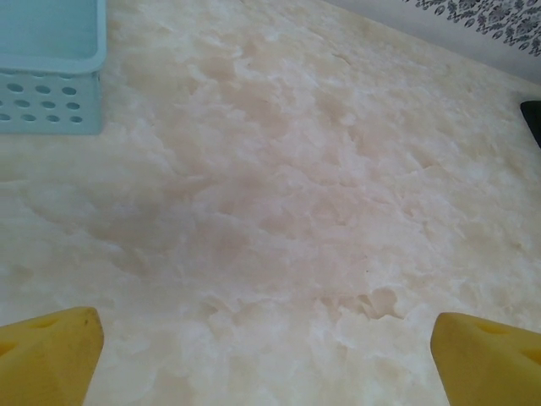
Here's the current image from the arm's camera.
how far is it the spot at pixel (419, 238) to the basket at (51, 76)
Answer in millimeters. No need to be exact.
I'd say 335 mm.
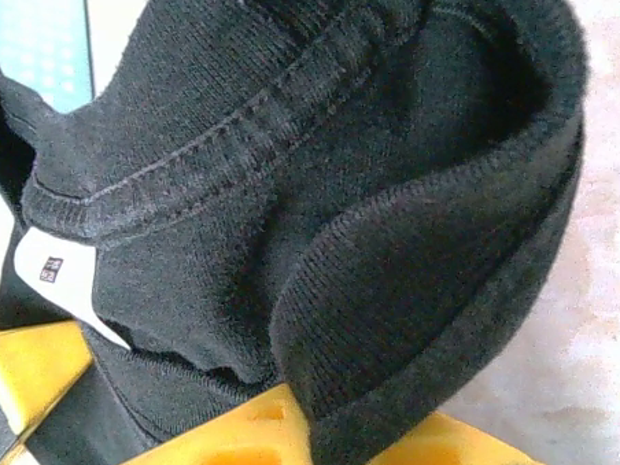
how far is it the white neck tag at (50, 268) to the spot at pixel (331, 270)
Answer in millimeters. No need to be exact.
I'd say 72 mm.
